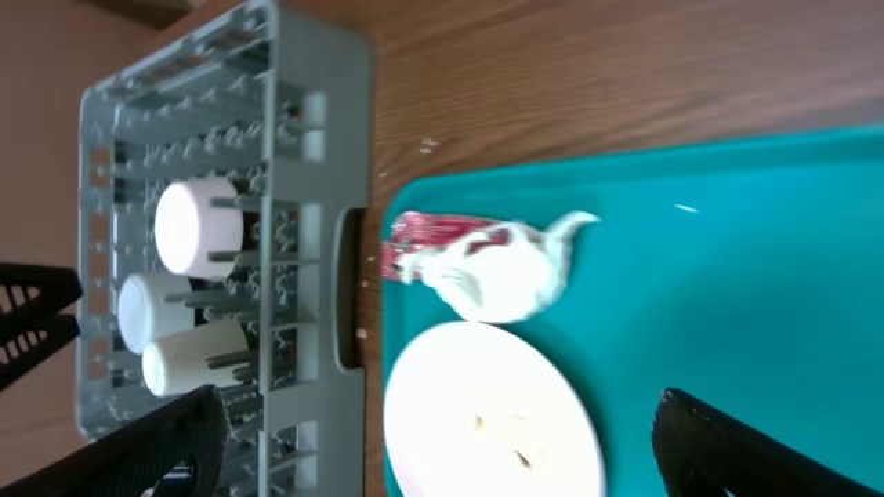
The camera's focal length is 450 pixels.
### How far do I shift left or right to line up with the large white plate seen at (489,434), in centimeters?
Right: 3.7 cm.

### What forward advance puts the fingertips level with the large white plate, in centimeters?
Approximately 17.3 cm.

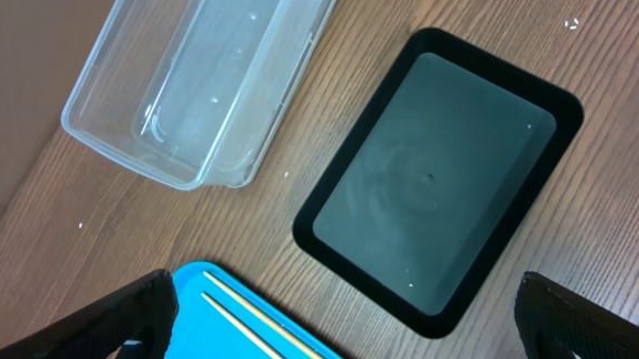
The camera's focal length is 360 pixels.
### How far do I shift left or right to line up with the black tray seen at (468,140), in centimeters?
Right: 13.2 cm.

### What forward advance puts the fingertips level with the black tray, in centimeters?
Approximately 28.7 cm.

